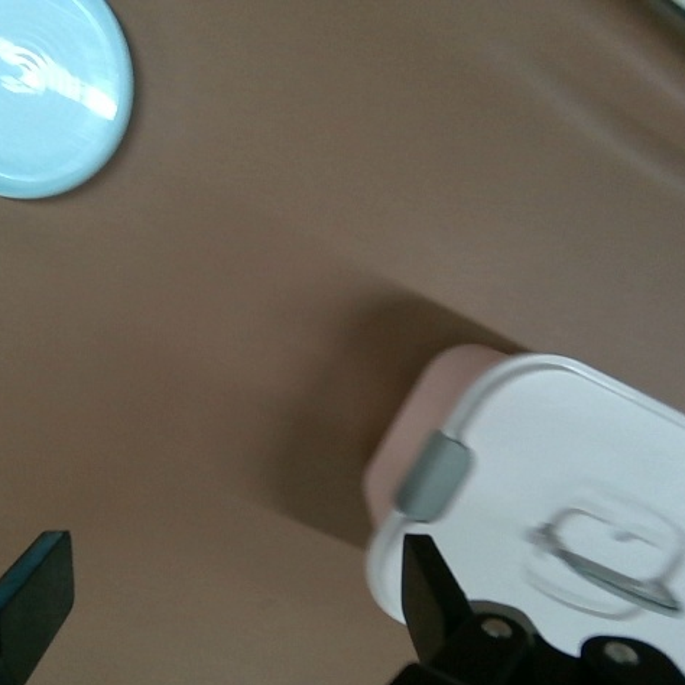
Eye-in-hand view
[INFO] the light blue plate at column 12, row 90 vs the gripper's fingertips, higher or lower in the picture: Higher.
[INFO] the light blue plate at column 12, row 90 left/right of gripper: Left.
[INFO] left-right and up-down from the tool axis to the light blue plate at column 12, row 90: Left 20.0 centimetres; up 24.9 centimetres.
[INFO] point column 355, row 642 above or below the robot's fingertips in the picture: Below.
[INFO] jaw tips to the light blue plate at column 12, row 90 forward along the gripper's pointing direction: 30.8 centimetres.
